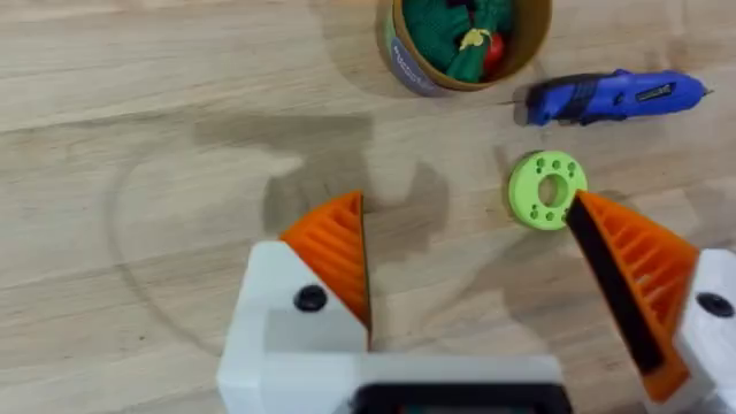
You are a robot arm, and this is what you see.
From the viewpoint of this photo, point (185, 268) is 393 millimeters away.
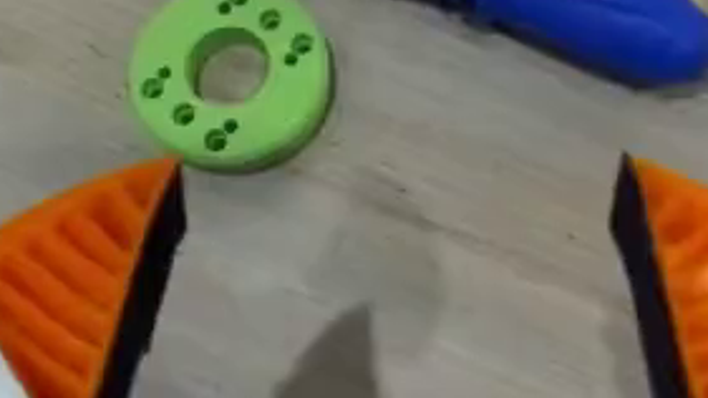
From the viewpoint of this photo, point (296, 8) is 364 millimeters away.
